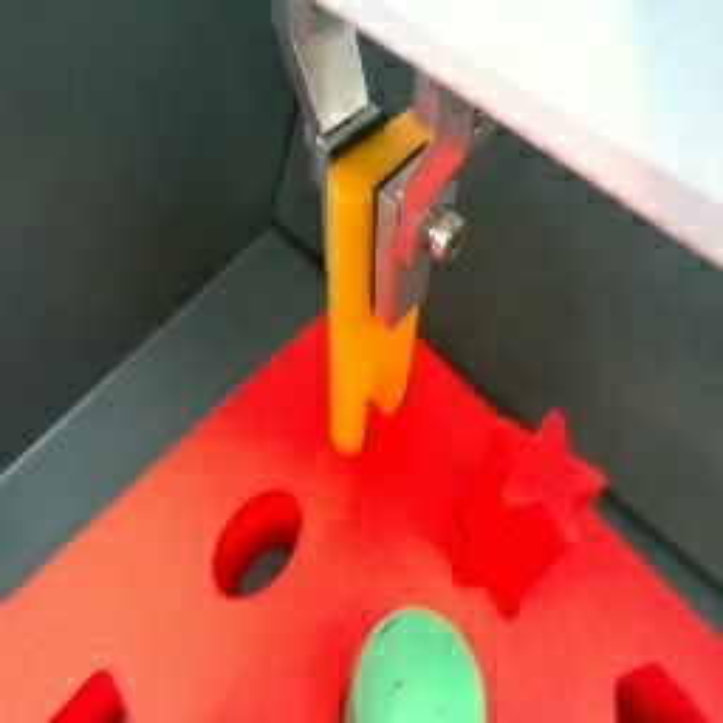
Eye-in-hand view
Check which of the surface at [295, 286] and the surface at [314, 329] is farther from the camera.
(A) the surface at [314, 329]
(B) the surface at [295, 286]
B

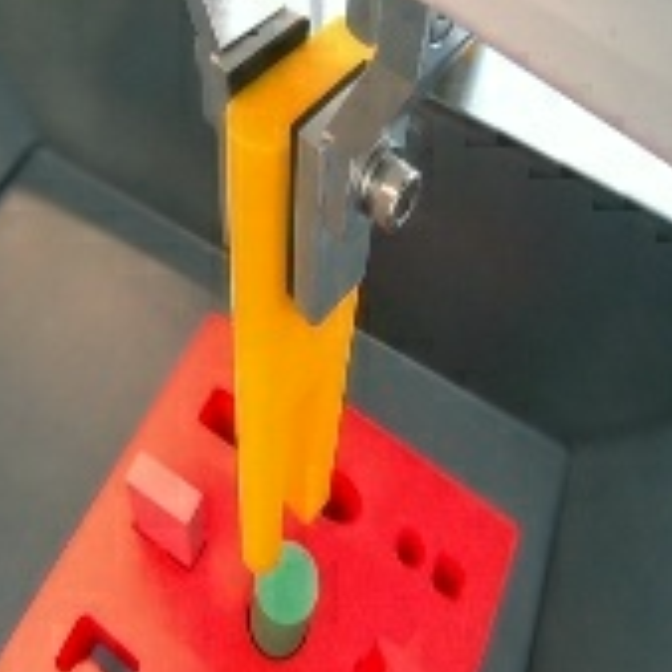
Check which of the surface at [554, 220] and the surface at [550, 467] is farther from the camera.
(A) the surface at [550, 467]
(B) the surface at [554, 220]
A

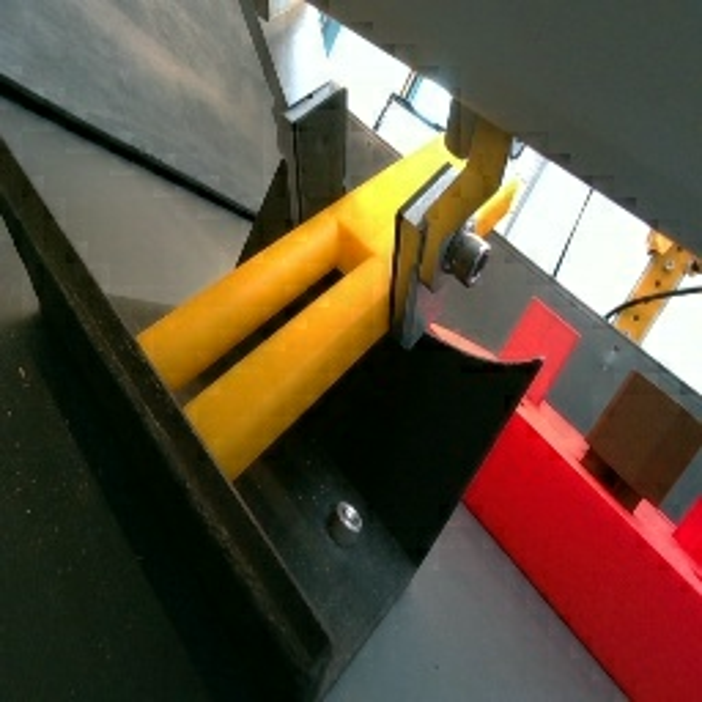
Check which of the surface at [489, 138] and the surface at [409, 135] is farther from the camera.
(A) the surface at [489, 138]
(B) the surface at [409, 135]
B

